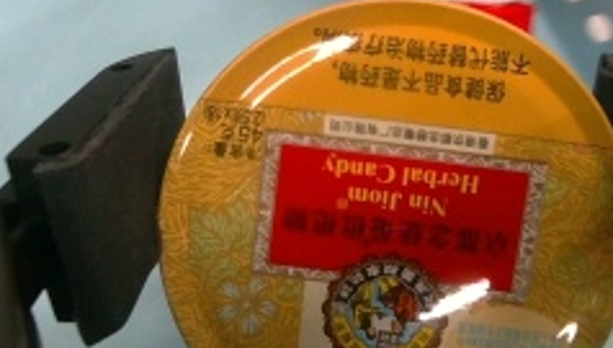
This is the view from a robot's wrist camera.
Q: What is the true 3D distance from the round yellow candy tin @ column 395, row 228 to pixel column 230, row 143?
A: 0.026 m
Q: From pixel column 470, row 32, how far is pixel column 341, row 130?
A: approx 0.023 m
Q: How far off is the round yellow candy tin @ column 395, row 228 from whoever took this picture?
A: Looks like 0.078 m.
